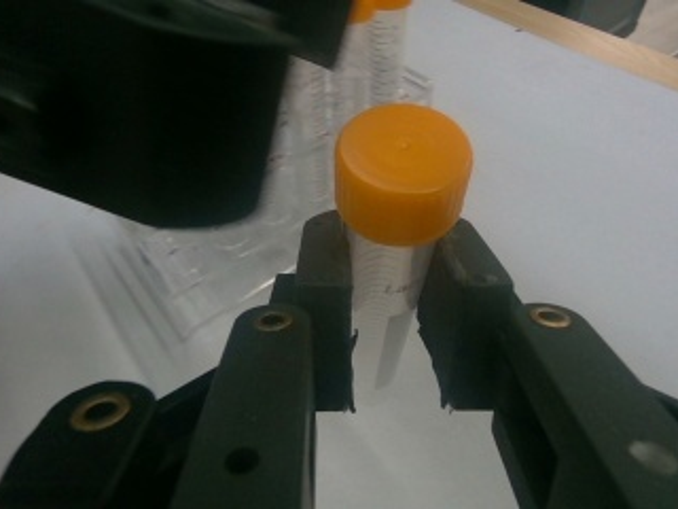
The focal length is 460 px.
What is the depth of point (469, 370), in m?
0.079
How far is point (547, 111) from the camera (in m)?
0.335
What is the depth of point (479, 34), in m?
0.414
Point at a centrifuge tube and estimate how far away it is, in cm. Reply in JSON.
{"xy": [380, 75], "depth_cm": 21.4}
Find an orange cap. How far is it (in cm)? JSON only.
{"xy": [403, 145], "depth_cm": 6.2}
